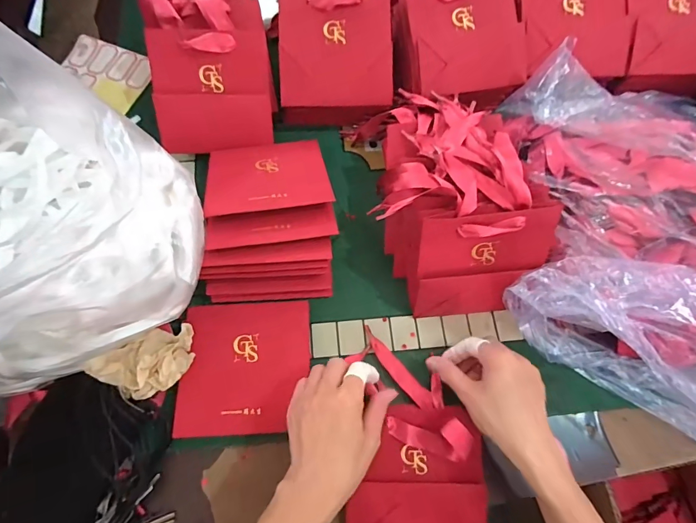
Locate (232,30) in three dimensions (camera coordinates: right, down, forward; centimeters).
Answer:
(-13.8, -27.5, 46.0)

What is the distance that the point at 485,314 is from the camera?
456 mm

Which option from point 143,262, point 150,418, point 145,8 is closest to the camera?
point 143,262

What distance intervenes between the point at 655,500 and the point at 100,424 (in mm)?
873

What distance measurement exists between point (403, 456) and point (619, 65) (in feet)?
1.827

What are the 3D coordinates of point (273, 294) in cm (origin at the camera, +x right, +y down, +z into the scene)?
(-8.5, 3.8, 43.6)

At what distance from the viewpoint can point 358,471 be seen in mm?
310

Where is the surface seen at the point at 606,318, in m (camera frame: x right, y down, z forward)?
(0.220, 0.049, 0.328)

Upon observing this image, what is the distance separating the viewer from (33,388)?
403mm

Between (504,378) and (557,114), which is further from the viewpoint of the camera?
(557,114)

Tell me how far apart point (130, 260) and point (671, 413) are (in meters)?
0.566

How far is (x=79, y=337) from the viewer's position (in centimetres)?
32.0

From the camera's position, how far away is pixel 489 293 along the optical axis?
413 millimetres

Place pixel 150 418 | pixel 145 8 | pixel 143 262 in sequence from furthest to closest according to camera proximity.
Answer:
pixel 145 8 > pixel 150 418 > pixel 143 262

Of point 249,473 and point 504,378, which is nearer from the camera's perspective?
point 504,378

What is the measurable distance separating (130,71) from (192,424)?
0.493m

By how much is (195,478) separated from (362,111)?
485mm

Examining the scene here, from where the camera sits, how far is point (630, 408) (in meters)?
0.419

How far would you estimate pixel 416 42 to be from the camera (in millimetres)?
477

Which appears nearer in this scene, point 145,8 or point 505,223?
point 505,223

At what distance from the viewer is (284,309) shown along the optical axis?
1.437ft

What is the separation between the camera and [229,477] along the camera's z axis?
39.5 centimetres

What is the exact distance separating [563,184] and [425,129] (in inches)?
6.72
